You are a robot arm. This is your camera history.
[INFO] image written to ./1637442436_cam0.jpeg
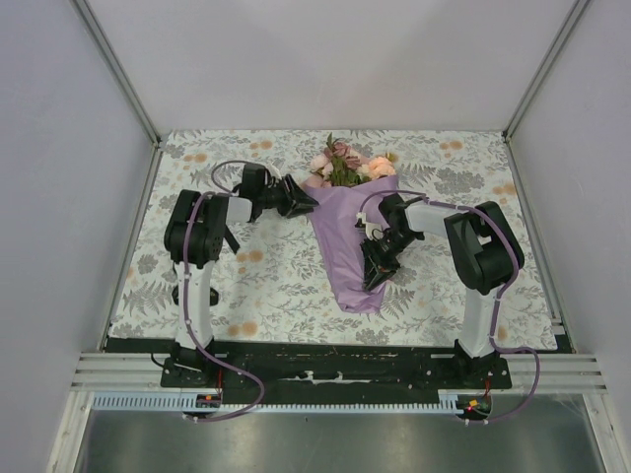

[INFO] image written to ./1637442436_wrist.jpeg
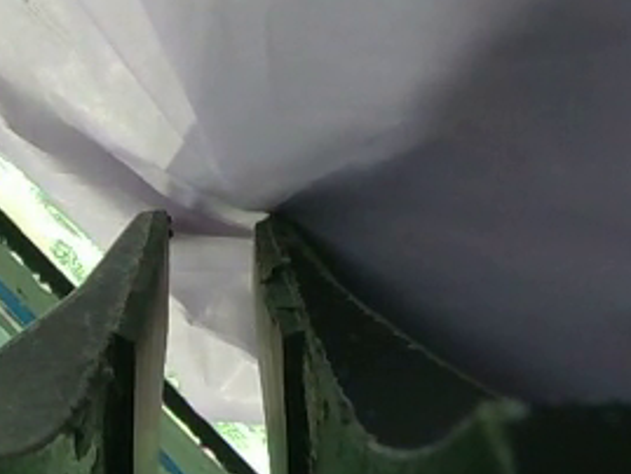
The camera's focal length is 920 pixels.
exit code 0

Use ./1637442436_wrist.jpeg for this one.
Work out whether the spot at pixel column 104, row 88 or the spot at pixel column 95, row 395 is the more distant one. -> the spot at pixel column 104, row 88
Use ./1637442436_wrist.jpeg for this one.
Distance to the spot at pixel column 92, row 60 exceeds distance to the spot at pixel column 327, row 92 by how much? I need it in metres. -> 0.030 m
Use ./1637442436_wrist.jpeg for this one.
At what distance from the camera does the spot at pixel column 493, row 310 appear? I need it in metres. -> 0.120 m
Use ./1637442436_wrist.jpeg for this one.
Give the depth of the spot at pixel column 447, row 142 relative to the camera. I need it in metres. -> 0.101 m
